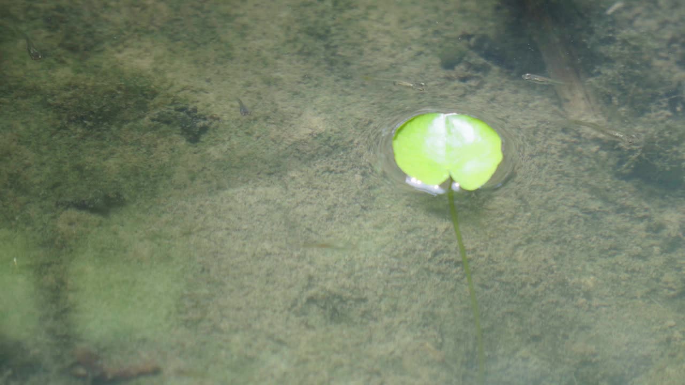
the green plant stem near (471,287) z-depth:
39 cm
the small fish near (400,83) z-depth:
48 cm
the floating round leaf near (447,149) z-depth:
40 cm
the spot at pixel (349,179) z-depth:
43 cm
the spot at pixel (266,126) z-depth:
45 cm
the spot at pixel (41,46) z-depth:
49 cm
